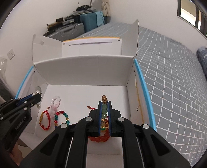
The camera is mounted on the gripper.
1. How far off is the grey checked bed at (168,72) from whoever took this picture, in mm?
about 341 millimeters
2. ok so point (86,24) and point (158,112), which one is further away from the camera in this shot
point (86,24)
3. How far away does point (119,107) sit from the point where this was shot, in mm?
about 228 millimeters
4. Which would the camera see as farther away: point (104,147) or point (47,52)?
point (47,52)
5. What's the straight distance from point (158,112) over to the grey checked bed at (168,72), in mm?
about 272 millimeters
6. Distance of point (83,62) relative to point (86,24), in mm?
about 864 millimeters
